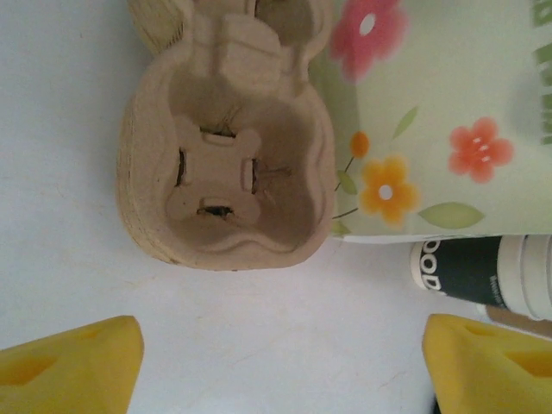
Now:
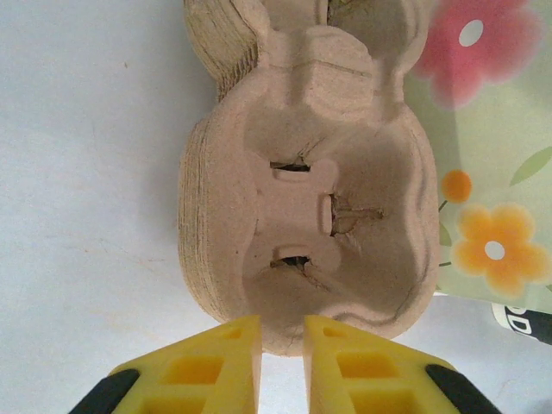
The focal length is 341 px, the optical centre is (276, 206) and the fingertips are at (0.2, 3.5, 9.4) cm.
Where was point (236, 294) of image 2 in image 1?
[156, 212]
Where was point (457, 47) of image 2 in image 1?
[358, 36]
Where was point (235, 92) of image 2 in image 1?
[161, 57]
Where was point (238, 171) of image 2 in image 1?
[162, 117]
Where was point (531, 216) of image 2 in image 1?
[406, 161]
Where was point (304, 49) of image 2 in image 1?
[223, 31]
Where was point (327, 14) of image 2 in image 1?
[254, 10]
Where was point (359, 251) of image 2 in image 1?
[274, 205]
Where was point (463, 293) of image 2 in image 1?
[367, 232]
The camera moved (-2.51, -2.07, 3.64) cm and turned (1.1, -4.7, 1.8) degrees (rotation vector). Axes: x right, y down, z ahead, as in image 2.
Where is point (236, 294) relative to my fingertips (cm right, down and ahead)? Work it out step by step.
Same point in image 1: (156, 212)
Lens distortion: small
Without the rotation = (156, 212) rotated by (-1.1, 4.7, -1.8) degrees = (187, 222)
Disparity in y = 222 - 294 = -72 px
Pixels from centre = 222 - 206 = 16 px
Depth = (focal length * move down - pixels from centre * move ahead) / disparity = (341 * (-2.07) - 16 * 3.64) / (-72) = (-705.87 - 58.24) / (-72) = -764.11 / (-72) = 10.6 cm
Right of the camera = (x - centre x) * depth / focal length = (236 - 276) * 10.6 / 341 = -1.2 cm
Down from the camera = (y - centre y) * depth / focal length = (294 - 206) * 10.6 / 341 = 2.7 cm
From the fingertips = (right, down, depth) - fingertips = (-1.2, 2.7, 10.6) - (0.2, 3.5, 9.4) = (-1.4, -0.8, 1.2) cm
Is that point where the fingertips would close? maybe
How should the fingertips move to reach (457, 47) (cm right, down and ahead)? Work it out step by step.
Same point in image 1: (358, 36)
Lens distortion: small
Without the rotation = (358, 36) rotated by (-1.1, 4.7, -1.8) degrees = (382, 37)
Disparity in x = 382 - 457 = -75 px
Pixels from centre = 382 - 276 = 106 px
Depth = (focal length * move right - pixels from centre * move ahead) / disparity = (341 * (-2.51) - 106 * 3.64) / (-75) = (-855.91 - 385.84) / (-75) = -1241.75 / (-75) = 16.6 cm
Right of the camera ≈ 9.0 cm
Down from the camera ≈ -7.8 cm
From the fingertips = (right, down, depth) - fingertips = (9.0, -7.8, 16.6) - (0.2, 3.5, 9.4) = (8.8, -11.3, 7.2) cm
Is that point where the fingertips would close? no
